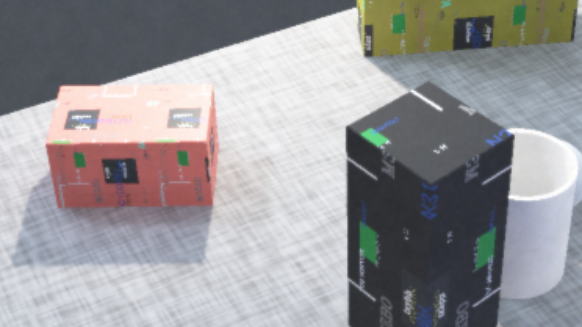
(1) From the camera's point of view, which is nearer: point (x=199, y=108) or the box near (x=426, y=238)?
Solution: box near (x=426, y=238)
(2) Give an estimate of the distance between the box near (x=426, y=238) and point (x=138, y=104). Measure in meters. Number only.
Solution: 0.34
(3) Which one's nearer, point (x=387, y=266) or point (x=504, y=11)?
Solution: point (x=387, y=266)
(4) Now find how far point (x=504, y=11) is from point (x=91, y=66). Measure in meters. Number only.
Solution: 1.31
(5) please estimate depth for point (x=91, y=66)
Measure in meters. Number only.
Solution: 2.34
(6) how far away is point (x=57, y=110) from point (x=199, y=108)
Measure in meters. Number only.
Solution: 0.11
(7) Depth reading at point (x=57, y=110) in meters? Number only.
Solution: 1.02
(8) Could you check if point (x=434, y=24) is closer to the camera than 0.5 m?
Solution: Nope
